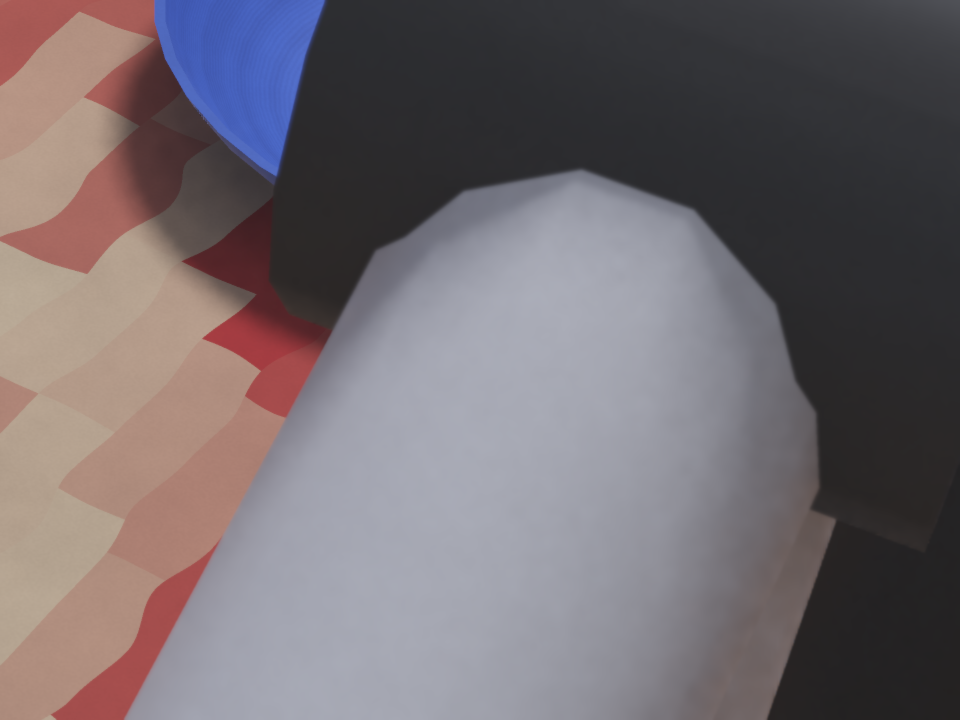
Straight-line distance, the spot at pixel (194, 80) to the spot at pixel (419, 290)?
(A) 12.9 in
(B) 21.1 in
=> B
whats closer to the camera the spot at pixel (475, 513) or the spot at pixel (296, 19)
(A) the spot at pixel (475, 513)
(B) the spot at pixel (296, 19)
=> A
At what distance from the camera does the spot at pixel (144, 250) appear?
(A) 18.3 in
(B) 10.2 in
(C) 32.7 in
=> C
